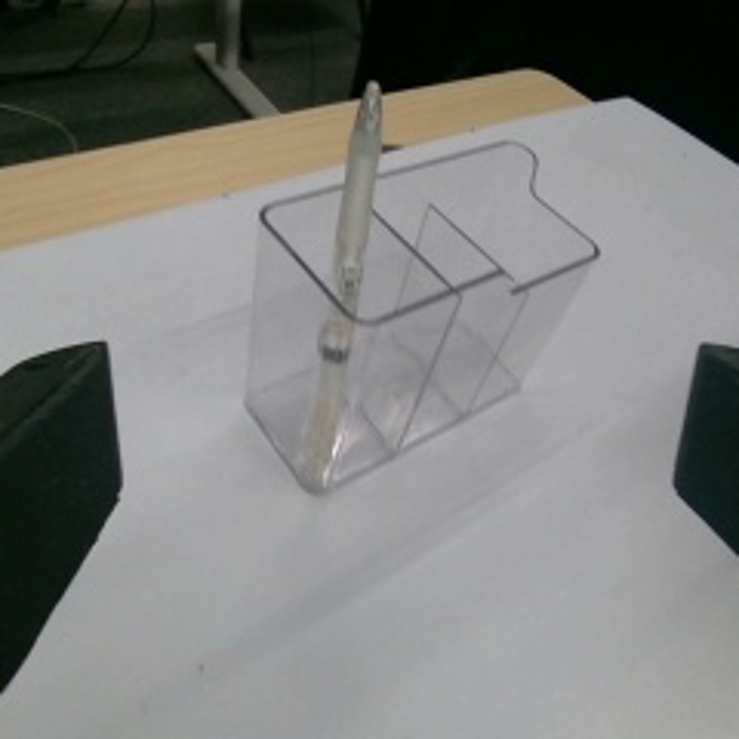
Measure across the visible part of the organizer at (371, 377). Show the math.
Real size ≈ 14.4 cm
Opposite edges: (248, 376), (552, 213)
Size in pixels = √((552 − 248)² + (376 − 213)²) = 345 px
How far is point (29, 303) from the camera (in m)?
0.312
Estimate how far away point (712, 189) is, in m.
0.496
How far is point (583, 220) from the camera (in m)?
0.437
